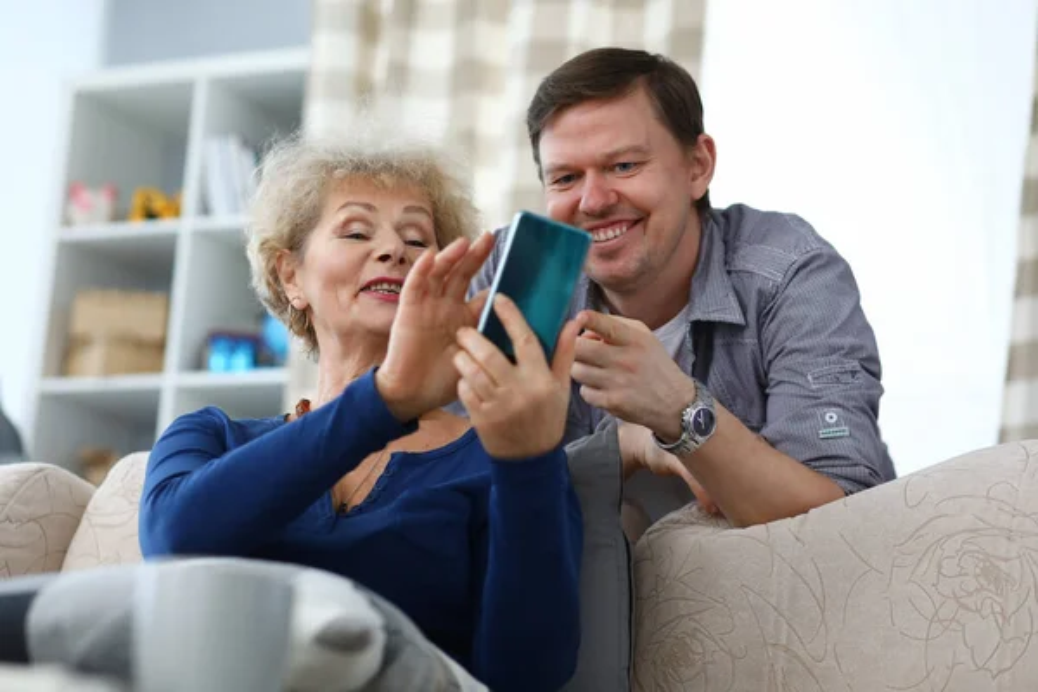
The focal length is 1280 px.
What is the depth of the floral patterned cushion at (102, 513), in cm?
169.9
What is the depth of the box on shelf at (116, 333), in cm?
377.3
